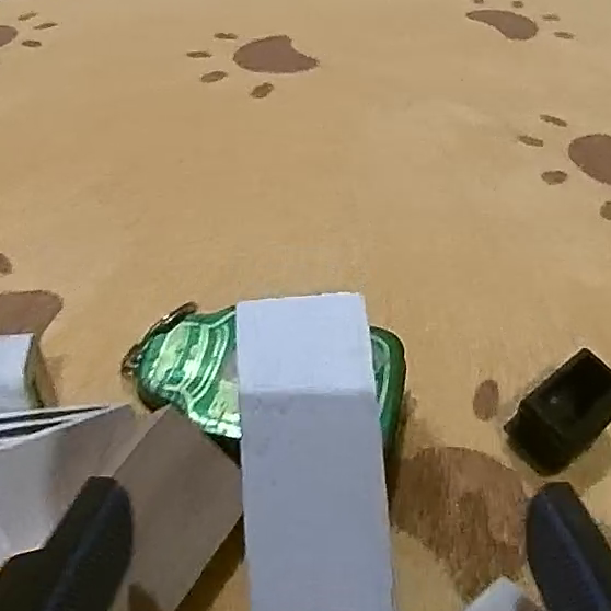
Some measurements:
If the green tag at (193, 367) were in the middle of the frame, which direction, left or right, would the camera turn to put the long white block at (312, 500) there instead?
Right

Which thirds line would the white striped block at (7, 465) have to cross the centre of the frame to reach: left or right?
Right

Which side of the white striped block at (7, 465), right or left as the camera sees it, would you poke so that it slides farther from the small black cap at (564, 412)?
Right

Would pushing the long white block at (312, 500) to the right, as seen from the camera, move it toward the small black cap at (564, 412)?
Yes

